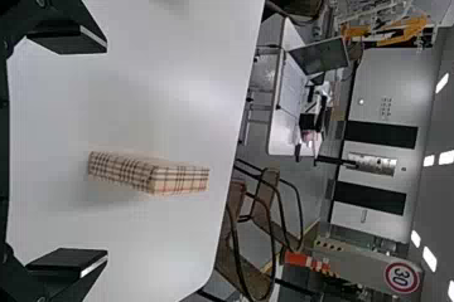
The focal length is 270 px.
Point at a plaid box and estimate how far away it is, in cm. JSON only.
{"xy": [150, 174], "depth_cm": 27.4}
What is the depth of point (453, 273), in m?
4.713
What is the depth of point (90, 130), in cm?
31.1
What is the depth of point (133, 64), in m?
0.349
